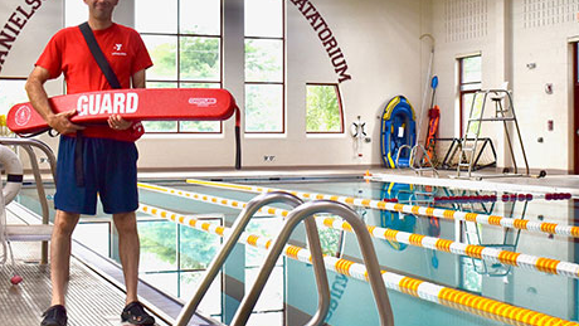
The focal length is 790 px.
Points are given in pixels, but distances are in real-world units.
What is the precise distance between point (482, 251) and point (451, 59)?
1410 centimetres

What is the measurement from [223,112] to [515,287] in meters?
2.46

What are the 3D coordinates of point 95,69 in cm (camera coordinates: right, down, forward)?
(-79, -38, 326)

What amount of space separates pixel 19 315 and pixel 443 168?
15.5 metres

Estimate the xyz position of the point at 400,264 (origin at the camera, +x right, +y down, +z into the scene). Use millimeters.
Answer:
(785, 718, 5533)

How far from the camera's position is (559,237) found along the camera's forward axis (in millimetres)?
6674

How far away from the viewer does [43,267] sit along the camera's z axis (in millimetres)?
4864

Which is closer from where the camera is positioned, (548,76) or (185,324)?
(185,324)

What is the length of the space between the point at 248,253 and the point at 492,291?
2285 mm

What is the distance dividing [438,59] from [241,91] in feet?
16.7

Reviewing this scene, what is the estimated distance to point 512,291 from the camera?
447 centimetres

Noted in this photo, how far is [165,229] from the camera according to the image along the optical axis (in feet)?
25.8

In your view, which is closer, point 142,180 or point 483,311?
point 483,311

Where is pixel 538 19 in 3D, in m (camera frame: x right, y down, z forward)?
(5.20, -3.00, 16.24)

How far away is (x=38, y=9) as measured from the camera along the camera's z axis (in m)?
17.5

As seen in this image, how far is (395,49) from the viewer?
19911 millimetres

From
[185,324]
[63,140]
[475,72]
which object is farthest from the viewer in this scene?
[475,72]

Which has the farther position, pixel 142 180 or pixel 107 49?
pixel 142 180

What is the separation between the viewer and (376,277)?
6.78 feet

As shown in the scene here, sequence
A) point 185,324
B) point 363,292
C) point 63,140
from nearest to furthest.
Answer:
point 185,324, point 63,140, point 363,292

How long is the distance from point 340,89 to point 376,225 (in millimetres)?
11897

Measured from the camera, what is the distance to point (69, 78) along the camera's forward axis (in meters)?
3.30

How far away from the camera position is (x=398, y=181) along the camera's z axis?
14.4m
